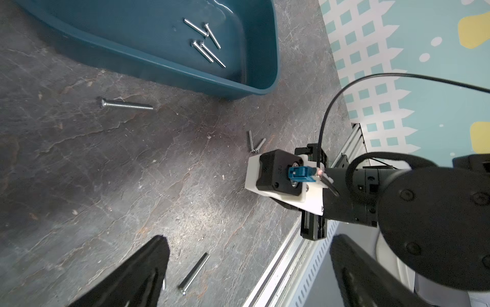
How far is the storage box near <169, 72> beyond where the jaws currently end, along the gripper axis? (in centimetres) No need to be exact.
roughly 9 centimetres
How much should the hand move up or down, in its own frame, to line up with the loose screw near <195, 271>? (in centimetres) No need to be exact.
down: 12 centimetres
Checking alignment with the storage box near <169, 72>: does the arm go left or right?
left
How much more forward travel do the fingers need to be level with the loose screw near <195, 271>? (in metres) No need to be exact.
roughly 0.05 metres
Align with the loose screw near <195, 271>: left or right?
left
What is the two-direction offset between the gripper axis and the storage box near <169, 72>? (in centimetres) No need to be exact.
left: 6 centimetres / up: 8 centimetres
